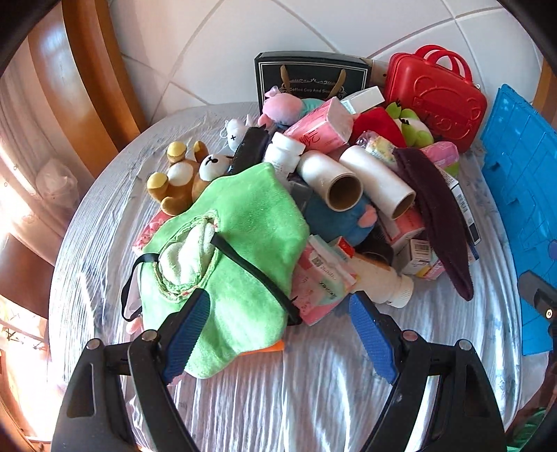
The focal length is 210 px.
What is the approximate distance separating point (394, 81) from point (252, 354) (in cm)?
61.7

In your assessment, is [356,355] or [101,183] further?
[101,183]

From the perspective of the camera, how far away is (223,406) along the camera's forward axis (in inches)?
7.95

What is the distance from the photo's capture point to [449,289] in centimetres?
26.0

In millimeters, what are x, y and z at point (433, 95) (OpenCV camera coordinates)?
(368, -332, 323)

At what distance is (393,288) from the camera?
0.23 metres

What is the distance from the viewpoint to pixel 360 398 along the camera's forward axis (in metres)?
0.20

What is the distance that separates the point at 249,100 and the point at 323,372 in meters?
0.72

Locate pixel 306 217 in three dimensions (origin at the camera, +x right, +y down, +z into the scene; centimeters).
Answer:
(3.5, -2.3, 27.1)

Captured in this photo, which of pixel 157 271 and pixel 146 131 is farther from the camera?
pixel 146 131

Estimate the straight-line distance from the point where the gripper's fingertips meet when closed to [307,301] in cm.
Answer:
9.1

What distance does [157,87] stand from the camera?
1.720 ft

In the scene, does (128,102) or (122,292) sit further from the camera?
(128,102)

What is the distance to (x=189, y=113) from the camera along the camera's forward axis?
1.910 ft

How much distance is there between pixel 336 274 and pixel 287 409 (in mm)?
180

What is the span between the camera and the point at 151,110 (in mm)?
604

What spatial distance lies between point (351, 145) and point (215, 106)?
1.788 ft

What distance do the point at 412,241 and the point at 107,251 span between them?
52.4 centimetres

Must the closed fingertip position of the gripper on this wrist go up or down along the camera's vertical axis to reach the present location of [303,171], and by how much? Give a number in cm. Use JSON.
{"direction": "up", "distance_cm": 11.4}

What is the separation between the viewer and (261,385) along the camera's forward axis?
0.22 metres

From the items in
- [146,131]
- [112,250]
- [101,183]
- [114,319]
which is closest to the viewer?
[114,319]

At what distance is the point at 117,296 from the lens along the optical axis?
0.28 metres

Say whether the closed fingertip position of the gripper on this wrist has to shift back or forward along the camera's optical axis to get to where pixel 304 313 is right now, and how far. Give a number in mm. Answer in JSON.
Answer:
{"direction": "forward", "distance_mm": 81}

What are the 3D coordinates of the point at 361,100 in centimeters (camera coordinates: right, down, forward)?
(15.5, -25.1, 32.0)

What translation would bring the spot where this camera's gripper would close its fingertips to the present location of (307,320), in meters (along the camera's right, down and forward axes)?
(0.031, 0.055, 0.083)

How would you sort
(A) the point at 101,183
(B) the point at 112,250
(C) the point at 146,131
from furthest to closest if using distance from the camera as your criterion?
(C) the point at 146,131 > (A) the point at 101,183 > (B) the point at 112,250

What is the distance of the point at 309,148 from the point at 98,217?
1.597 feet
